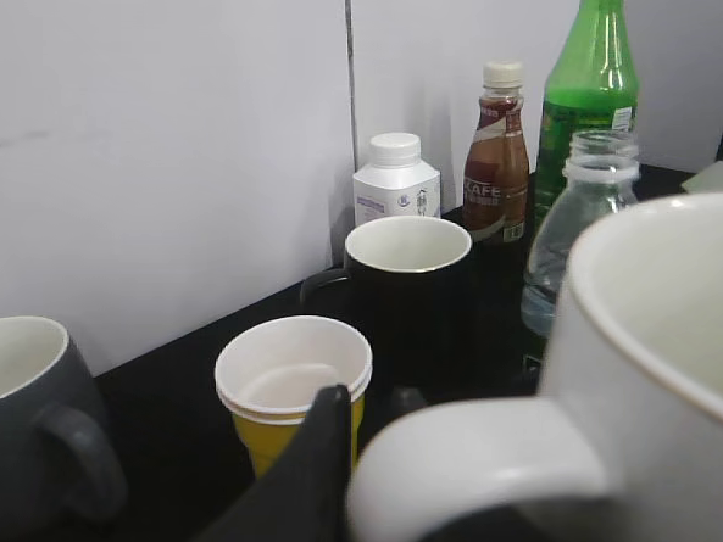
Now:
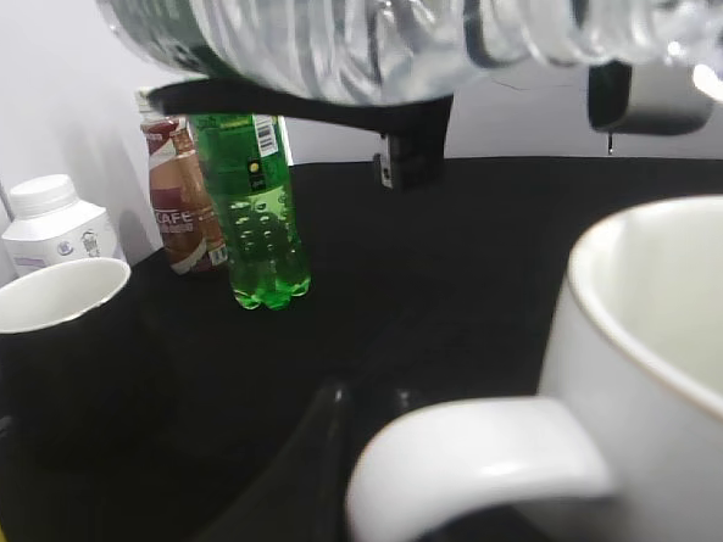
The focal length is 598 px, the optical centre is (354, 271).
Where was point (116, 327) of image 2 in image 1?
[450, 286]
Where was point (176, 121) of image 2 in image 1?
[514, 101]
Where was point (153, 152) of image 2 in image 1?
[483, 126]
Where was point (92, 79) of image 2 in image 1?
[445, 46]
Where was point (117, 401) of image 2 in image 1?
[430, 347]
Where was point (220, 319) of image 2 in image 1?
[507, 296]
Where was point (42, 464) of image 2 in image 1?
hidden
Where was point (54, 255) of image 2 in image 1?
[394, 204]
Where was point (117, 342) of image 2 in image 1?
[446, 299]
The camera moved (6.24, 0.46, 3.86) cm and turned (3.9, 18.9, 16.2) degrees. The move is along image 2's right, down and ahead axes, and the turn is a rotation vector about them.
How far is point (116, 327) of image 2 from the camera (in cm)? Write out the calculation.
Same point in image 1: (450, 286)
Lens distortion: small
Without the rotation = (450, 286) rotated by (-3.9, -18.9, -16.2) degrees = (260, 327)
Shift in x = 260 − 116 = 144 px
Pixels from centre = 260 − 354 = -94 px
Depth = (focal length × move right − pixels from centre × move ahead) ÷ shift = (598 × 6.24 − (-94) × 3.86) ÷ 144 = (3731.52 − (-362.84)) ÷ 144 = 4094.36 ÷ 144 = 28.4 cm
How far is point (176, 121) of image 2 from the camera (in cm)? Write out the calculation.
Same point in image 1: (514, 101)
Lens distortion: small
Without the rotation = (514, 101) rotated by (-3.9, -18.9, -16.2) degrees = (269, 138)
Shift in x = 269 − 176 = 93 px
Pixels from centre = 269 − 354 = -85 px
Depth = (focal length × move right − pixels from centre × move ahead) ÷ shift = (598 × 6.24 − (-85) × 3.86) ÷ 93 = (3731.52 − (-328.1)) ÷ 93 = 4059.62 ÷ 93 = 43.7 cm
